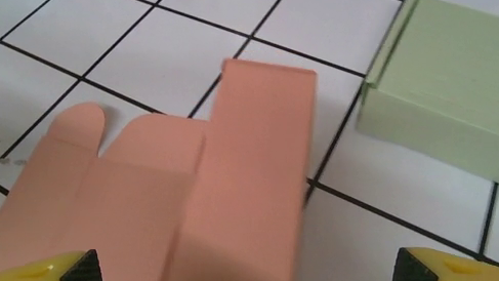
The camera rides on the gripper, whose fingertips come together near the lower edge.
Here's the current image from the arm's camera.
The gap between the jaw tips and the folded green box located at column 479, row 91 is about 21 cm.
